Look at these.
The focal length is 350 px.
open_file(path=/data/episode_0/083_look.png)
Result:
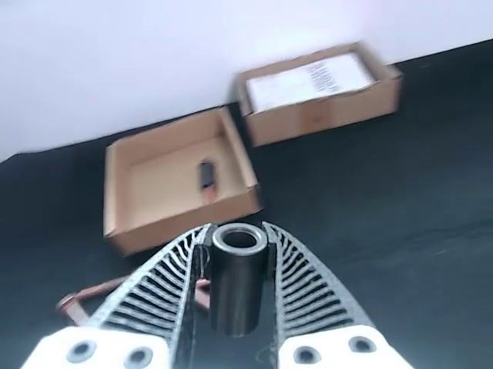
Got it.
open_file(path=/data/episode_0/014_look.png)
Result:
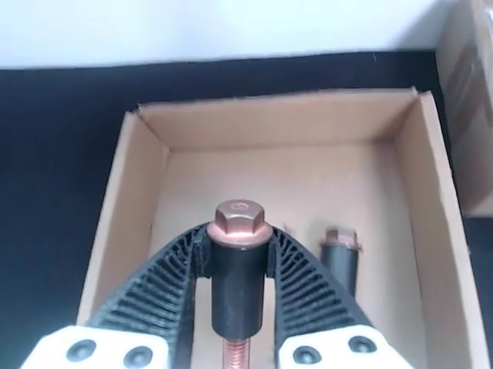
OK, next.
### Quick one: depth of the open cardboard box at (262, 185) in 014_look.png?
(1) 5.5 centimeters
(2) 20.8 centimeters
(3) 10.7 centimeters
(2)

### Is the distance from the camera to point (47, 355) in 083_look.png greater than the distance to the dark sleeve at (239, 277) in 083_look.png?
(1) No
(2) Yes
(1)

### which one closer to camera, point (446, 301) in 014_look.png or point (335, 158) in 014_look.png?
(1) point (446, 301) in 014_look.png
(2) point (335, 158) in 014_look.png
(1)

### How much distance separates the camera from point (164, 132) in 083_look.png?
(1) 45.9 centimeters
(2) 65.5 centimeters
(1)

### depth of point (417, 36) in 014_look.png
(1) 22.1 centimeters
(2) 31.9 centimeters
(1)

